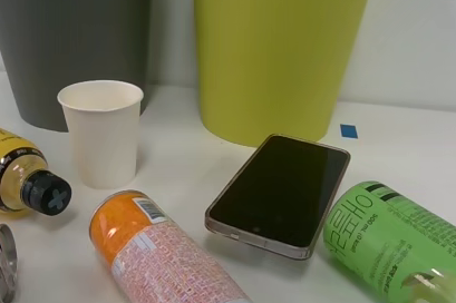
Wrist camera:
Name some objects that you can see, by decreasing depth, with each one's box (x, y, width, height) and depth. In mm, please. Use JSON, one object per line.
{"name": "white paper cup", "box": [58, 80, 86, 109], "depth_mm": 351}
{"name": "black smartphone", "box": [205, 135, 145, 125], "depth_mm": 330}

